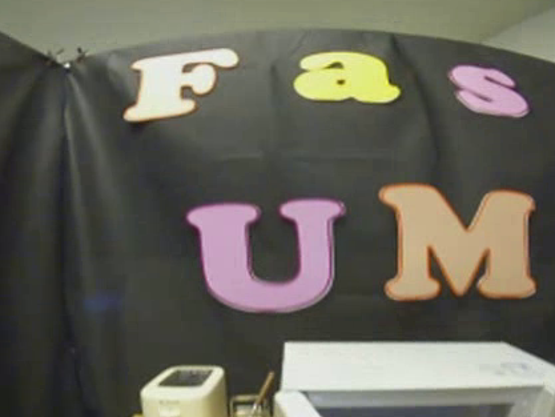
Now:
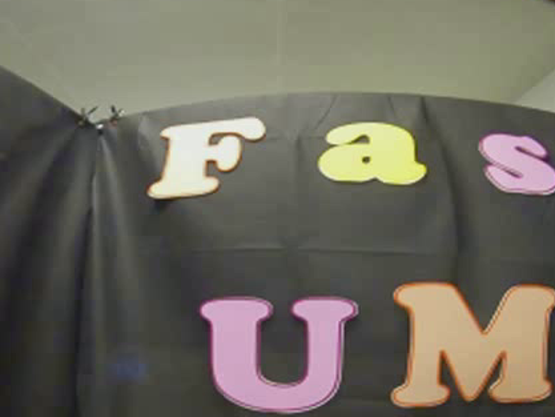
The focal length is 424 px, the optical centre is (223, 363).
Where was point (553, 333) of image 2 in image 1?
[532, 235]
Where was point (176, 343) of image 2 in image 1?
[164, 254]
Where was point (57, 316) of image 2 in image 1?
[43, 240]
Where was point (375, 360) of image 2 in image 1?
[366, 256]
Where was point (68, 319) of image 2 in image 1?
[54, 242]
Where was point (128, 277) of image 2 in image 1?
[112, 195]
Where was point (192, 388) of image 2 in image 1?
[184, 297]
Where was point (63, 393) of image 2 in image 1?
[55, 317]
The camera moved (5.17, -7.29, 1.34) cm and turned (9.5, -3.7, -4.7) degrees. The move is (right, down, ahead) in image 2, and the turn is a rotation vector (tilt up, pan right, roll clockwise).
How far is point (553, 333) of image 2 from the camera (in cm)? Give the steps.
In image 1: (532, 235)
Lens distortion: too large to triangulate
Depth by eye ≈ 66.4 cm
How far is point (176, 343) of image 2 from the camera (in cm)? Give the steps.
In image 1: (164, 254)
Lens distortion: too large to triangulate
Depth by eye ≈ 88.7 cm
